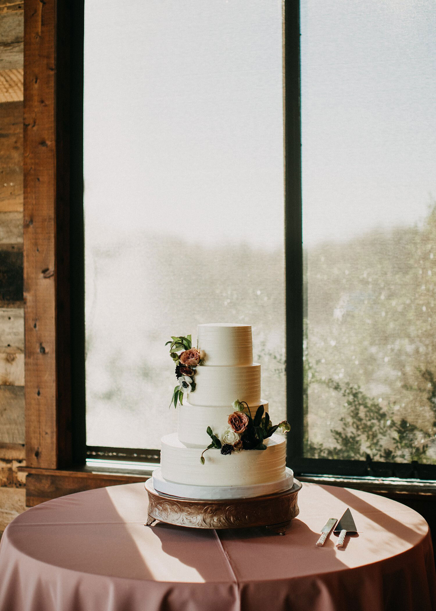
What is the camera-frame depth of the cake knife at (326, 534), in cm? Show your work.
Edge pixels: (334, 518), (317, 546)
Real size across the view ~ 8.5 cm
Apparent size = sqrt((334 - 317)**2 + (546 - 518)**2) = 33 px
Focal length ~ 530 px
Depth = focal length * real size / apparent size = 530 * 8.5 / 33 = 136.5 cm
